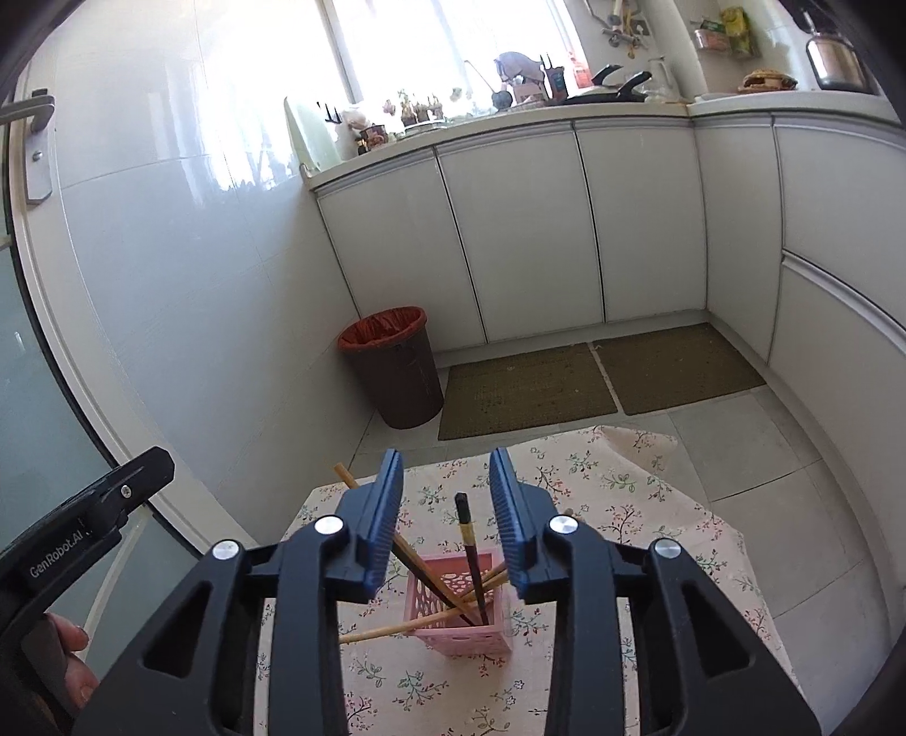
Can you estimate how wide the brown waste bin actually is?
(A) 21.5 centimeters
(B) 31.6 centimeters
(A) 21.5 centimeters
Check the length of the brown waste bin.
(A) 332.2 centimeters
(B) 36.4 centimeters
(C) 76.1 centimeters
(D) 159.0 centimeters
(B) 36.4 centimeters
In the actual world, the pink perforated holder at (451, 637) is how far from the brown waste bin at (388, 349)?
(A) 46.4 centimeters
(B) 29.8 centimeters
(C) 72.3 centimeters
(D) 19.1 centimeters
(C) 72.3 centimeters
